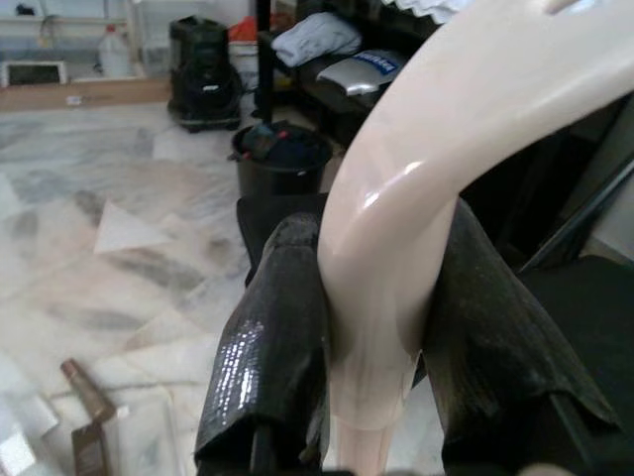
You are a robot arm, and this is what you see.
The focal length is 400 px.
Which is closer to the camera if you compare the surface at (527, 61) and the surface at (64, 372)? -> The surface at (527, 61)
How much distance separates the camera from the surface at (46, 239)? -> 107.3 cm
Looking at this photo, is the surface at (75, 381) or the surface at (167, 332) farther from where the picture was taken? -> The surface at (167, 332)
What's the spatial distance between the surface at (360, 316) and the surface at (46, 239)? -> 124.7 cm
Which is farther out, the surface at (138, 262) or the surface at (360, 316)? -> The surface at (138, 262)
